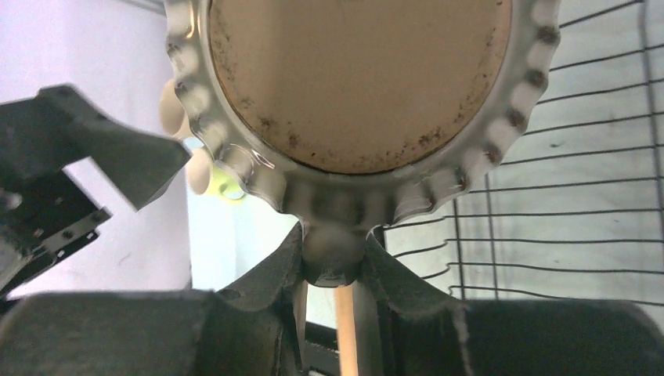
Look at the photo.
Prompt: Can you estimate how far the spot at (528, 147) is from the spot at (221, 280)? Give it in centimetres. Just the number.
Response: 62.5

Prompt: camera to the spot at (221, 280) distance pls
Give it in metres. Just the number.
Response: 0.718

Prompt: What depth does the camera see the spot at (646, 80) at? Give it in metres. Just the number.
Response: 0.288

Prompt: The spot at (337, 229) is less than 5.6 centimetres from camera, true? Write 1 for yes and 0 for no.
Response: 0

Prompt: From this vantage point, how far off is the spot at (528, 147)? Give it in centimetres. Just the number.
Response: 34.6

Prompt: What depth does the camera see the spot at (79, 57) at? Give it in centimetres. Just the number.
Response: 70.1

